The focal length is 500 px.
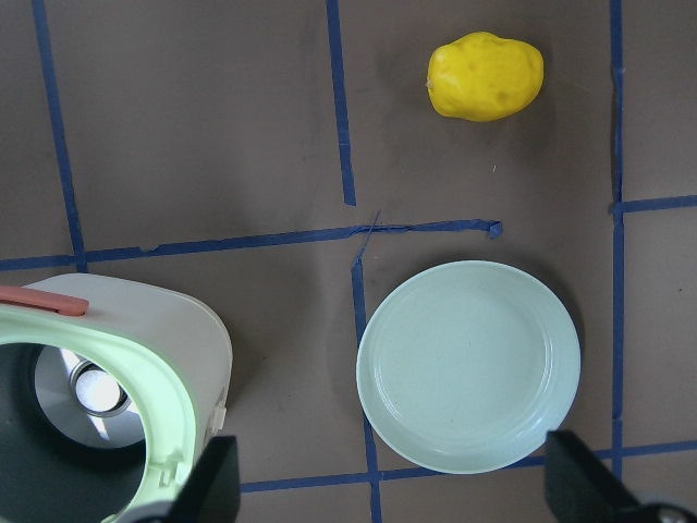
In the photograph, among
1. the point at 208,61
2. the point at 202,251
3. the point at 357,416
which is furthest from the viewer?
the point at 357,416

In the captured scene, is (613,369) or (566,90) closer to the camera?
(566,90)

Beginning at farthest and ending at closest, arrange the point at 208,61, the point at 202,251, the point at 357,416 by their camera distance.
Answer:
the point at 357,416, the point at 202,251, the point at 208,61

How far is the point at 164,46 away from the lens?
0.422 metres

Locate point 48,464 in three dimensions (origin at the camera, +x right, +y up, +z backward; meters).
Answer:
(-0.249, -0.168, -0.406)

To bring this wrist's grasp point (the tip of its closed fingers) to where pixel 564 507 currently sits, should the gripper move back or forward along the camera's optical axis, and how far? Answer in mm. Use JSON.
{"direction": "back", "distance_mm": 26}

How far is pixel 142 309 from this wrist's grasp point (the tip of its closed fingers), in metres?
0.260

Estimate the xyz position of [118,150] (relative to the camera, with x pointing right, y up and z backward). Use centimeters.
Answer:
(-20.5, 9.3, -43.6)

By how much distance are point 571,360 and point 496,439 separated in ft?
0.339

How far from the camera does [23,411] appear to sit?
40.6 cm

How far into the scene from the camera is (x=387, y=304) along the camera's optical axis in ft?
1.452

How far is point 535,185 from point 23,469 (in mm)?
483

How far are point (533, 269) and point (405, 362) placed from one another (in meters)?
0.145

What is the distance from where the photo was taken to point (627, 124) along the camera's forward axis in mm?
441

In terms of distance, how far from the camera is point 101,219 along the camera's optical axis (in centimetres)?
44.6

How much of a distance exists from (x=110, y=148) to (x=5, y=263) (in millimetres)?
143

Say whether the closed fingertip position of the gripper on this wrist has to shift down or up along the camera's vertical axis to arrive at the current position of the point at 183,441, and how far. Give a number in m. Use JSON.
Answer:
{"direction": "down", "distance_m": 0.052}

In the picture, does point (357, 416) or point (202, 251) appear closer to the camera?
point (202, 251)

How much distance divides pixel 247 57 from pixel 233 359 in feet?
0.883

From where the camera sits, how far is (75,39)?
1.372 ft

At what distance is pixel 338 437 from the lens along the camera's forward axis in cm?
48.6

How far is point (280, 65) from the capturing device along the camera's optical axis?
16.82 inches

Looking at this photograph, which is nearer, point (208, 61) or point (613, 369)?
point (208, 61)

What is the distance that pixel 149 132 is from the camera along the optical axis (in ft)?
1.424

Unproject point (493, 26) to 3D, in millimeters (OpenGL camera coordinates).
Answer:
(117, 196, -425)

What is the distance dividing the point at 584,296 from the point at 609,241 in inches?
2.18

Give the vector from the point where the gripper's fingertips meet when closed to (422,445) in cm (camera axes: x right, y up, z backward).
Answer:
(5.2, -11.6, -31.5)
